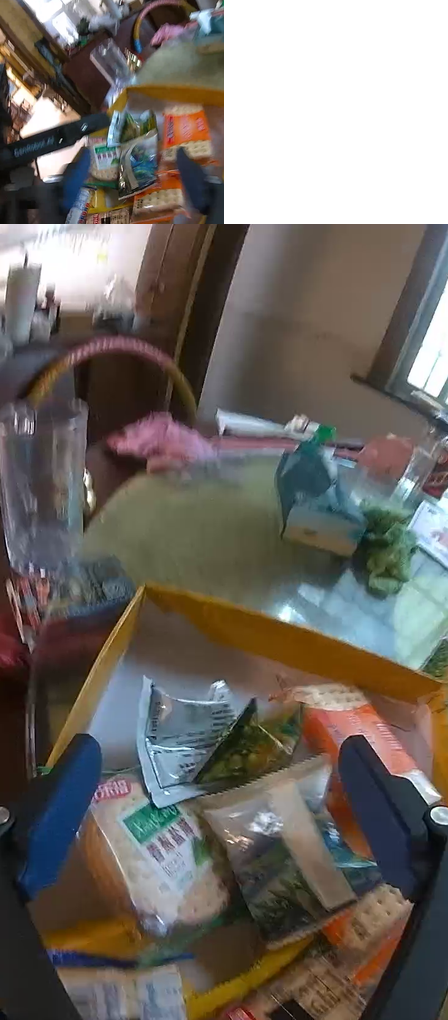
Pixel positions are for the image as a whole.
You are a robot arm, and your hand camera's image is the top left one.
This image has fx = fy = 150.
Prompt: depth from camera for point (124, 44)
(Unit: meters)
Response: It's about 1.161 meters away.

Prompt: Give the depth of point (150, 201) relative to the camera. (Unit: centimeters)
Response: Point (150, 201) sits about 13.5 centimeters away.

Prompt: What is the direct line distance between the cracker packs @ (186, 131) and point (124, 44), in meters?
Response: Roughly 1.150 meters.

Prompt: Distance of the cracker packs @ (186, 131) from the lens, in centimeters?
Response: 16.3 centimeters.

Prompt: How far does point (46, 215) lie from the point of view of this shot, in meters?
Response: Estimated at 0.052 meters.

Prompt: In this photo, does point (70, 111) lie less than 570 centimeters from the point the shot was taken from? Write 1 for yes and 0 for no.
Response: 1

